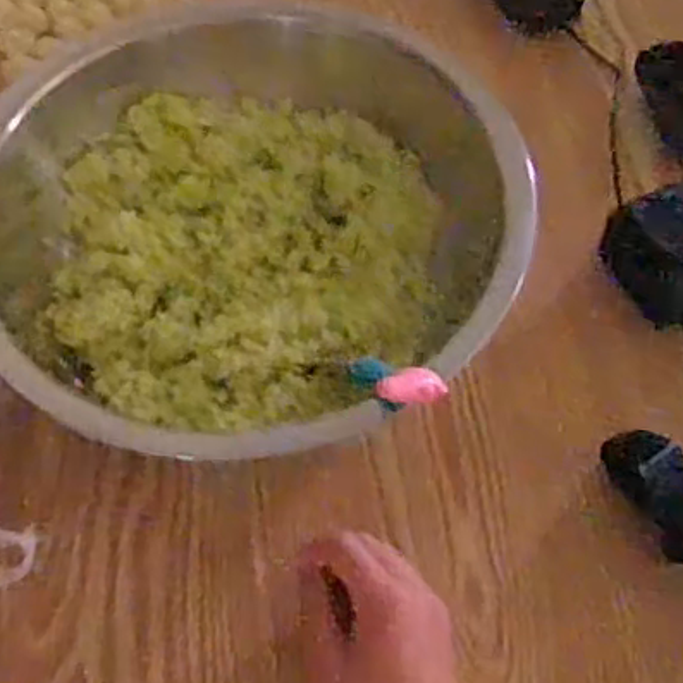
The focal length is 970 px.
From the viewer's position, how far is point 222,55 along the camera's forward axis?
69.3 centimetres

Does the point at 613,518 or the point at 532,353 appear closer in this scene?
the point at 613,518

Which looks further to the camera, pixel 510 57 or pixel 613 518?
pixel 510 57

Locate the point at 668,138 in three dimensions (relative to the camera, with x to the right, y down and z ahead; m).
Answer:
(0.253, -0.157, 0.729)

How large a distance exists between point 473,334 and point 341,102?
239 mm

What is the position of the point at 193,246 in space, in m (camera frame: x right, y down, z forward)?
(-0.096, -0.062, 0.640)

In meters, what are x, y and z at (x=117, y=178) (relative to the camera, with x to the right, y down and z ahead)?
(-0.153, -0.113, 0.675)

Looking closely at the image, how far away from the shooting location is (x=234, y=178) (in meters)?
0.668

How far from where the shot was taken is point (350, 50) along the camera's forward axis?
2.290 feet

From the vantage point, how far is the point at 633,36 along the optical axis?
0.779 meters

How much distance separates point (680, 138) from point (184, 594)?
0.487 m

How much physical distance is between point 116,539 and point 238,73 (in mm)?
334

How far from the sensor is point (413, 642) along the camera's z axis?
1.583ft

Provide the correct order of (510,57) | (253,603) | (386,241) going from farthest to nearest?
(510,57) → (386,241) → (253,603)

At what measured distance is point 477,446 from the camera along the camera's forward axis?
23.50 inches

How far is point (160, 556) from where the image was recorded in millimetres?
567

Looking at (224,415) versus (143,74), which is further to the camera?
(143,74)

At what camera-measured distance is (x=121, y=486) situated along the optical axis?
0.589 metres

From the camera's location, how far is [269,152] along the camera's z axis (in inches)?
26.74

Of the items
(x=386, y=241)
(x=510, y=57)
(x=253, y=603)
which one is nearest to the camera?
(x=253, y=603)

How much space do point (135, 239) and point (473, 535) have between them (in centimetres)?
27.9

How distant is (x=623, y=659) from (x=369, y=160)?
0.363m

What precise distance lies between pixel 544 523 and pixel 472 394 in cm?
9.8
